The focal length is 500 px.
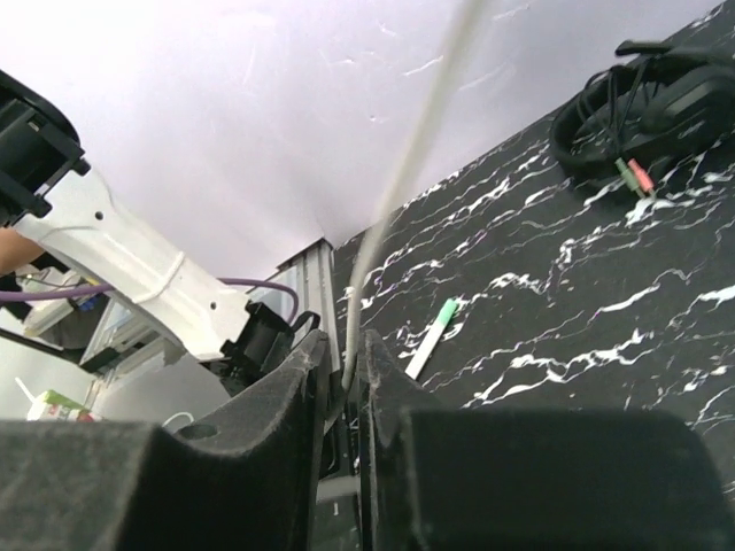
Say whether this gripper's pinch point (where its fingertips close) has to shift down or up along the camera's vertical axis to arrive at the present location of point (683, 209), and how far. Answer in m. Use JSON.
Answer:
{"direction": "up", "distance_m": 0.079}

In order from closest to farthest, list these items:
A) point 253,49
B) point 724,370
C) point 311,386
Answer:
1. point 311,386
2. point 724,370
3. point 253,49

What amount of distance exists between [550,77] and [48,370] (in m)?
2.16

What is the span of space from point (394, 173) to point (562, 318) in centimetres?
37.3

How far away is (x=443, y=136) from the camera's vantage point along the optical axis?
2.348 feet

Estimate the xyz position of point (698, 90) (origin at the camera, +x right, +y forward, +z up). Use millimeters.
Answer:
(299, 447, 167)

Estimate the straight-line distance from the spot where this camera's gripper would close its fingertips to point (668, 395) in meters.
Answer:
0.31

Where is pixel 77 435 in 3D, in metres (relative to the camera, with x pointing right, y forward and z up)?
(-0.019, 0.032, -0.011)

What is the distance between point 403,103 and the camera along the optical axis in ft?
2.24

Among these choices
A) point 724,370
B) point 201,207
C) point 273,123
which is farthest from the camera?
point 201,207

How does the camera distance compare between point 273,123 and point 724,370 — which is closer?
point 724,370

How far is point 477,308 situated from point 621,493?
0.50 m

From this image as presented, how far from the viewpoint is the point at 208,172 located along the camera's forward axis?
708 mm

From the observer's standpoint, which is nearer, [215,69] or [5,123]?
[5,123]

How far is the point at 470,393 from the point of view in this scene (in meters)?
0.46

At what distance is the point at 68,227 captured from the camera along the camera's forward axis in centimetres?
38.2

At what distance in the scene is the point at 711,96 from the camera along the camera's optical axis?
44.5 centimetres

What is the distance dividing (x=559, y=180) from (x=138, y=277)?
0.46 m

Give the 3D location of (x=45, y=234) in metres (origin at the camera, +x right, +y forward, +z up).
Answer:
(-0.247, 0.378, 0.031)

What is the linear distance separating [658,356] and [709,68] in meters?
0.27

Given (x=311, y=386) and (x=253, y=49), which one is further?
(x=253, y=49)

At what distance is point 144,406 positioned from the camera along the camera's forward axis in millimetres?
791

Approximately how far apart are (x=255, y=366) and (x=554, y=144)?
0.41 m

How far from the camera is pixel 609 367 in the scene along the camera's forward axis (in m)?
0.40

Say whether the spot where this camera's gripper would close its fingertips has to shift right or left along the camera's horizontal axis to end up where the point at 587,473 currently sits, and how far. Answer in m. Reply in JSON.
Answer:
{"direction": "right", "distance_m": 0.022}

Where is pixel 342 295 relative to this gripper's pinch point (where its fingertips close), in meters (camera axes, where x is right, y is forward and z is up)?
(-0.025, 0.531, -0.008)

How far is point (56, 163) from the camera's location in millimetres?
375
